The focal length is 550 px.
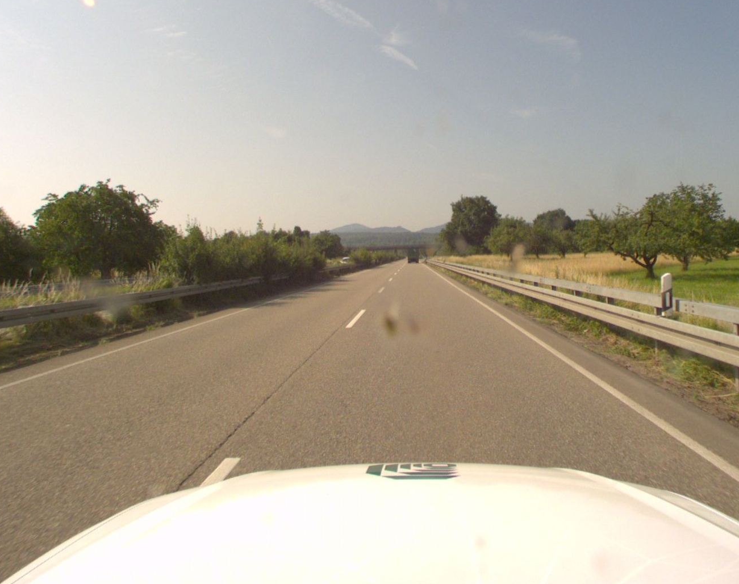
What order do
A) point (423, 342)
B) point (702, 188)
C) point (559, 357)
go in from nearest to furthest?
point (559, 357) < point (423, 342) < point (702, 188)

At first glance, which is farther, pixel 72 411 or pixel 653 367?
pixel 653 367

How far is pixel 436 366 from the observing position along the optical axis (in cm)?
765

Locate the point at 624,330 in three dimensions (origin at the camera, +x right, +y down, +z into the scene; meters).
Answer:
(4.61, 0.68, 9.69)

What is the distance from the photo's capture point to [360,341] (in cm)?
1022

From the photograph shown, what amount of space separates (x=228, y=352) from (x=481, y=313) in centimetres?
727

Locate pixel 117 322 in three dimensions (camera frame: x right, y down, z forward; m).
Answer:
(-6.02, 0.70, 13.78)

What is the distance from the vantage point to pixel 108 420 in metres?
5.49

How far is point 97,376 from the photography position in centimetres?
756

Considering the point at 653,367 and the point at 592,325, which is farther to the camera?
the point at 592,325

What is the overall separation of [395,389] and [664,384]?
3.18m

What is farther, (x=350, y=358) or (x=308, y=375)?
(x=350, y=358)

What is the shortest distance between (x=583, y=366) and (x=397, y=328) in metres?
4.95

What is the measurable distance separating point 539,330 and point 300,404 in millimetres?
6629

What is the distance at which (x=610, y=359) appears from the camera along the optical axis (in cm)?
786

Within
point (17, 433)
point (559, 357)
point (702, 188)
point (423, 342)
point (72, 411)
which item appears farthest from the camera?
point (702, 188)

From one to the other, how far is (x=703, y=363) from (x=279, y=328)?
8207 millimetres

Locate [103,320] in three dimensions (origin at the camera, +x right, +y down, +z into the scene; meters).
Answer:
(-6.09, 0.61, 13.22)

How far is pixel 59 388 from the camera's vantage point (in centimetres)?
695

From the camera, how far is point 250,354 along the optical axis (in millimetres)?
9072

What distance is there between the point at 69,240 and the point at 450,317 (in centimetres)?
4574

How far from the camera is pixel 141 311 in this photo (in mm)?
15180

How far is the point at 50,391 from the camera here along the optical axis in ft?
22.2
